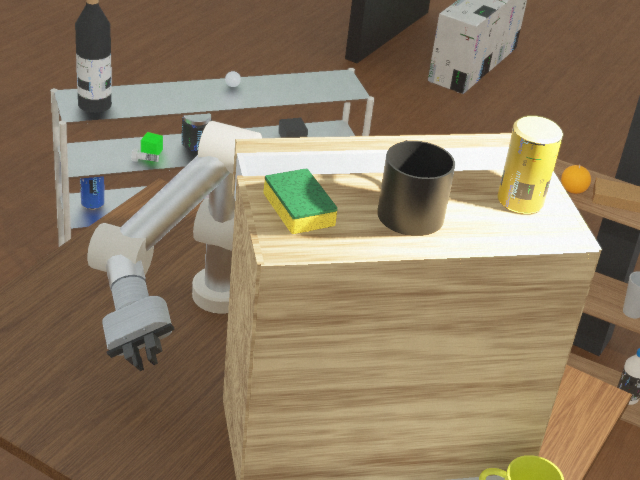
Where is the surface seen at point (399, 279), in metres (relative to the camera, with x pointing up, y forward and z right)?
(-0.051, 1.493, 0.104)

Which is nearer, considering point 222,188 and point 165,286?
point 222,188

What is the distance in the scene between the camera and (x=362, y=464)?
1.703 metres

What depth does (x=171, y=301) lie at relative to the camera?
203.6 cm

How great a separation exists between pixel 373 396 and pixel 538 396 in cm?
25.5

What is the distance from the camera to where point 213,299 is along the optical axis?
6.564 ft

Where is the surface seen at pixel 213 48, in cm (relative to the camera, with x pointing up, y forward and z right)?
(80.2, 479.9, -44.6)

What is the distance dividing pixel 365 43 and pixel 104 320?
3200 millimetres

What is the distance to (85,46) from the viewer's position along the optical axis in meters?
2.886

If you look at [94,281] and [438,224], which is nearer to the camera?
[438,224]

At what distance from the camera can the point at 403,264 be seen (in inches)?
58.19

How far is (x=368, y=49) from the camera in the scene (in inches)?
190.91

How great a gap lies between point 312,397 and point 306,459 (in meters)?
0.127

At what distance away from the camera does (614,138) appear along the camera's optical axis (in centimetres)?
452.2

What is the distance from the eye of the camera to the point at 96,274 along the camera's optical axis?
2.076m

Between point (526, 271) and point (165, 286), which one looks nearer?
point (526, 271)

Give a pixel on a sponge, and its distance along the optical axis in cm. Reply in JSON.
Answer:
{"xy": [300, 201], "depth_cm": 150.3}

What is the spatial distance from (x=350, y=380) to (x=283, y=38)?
3512mm
